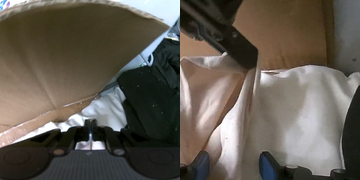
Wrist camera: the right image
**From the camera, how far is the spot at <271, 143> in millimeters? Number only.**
165

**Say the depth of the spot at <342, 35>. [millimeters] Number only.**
255

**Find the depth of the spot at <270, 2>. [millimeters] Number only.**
218

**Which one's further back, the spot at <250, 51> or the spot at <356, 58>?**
spot at <356, 58>

